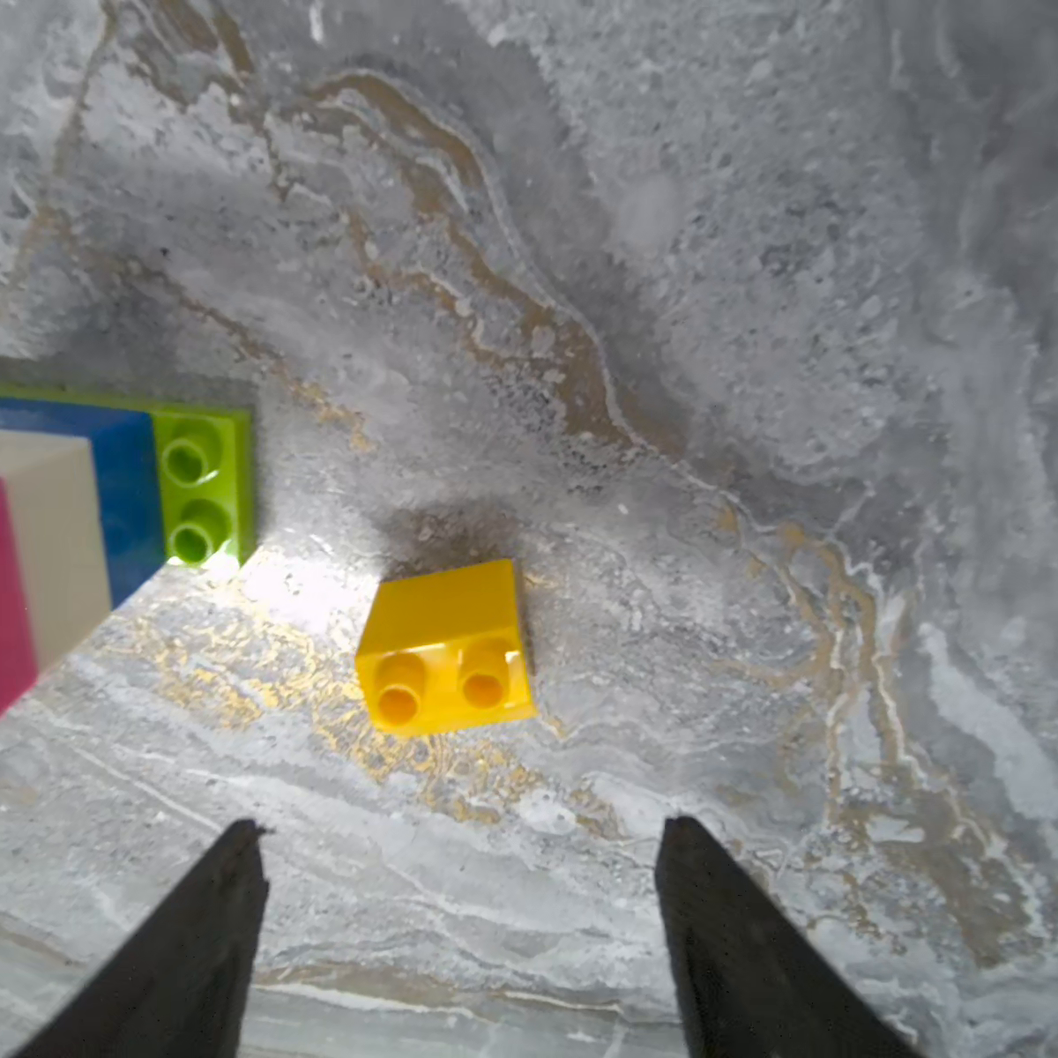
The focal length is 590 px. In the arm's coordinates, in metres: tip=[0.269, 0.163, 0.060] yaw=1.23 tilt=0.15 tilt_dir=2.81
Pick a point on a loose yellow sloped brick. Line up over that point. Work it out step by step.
Loose yellow sloped brick: at (446, 646)
Going straight down, the gripper lands at: (474, 668)
Offset right in the picture ~ -0.005 m
Offset up in the picture ~ 0.022 m
Picture right, in the arm's axes = (cos(yaw), sin(yaw)) = (cos(1.23), sin(1.23)) = (0.334, 0.942)
Picture up, in the arm's axes = (-sin(yaw), cos(yaw)) = (-0.942, 0.334)
Move = offset right * picture right + offset up * picture up = -0.005 * (0.334, 0.942) + 0.022 * (-0.942, 0.334) = (-0.022, 0.003) m
New position = tip + move = (0.269, 0.163) + (-0.022, 0.003) = (0.247, 0.166) m
Length of the move = sqrt((-0.022)**2 + 0.003**2) = 0.022 m
Lined up before moving (within 0.02 m)? 0.022 >= 0.02, so no
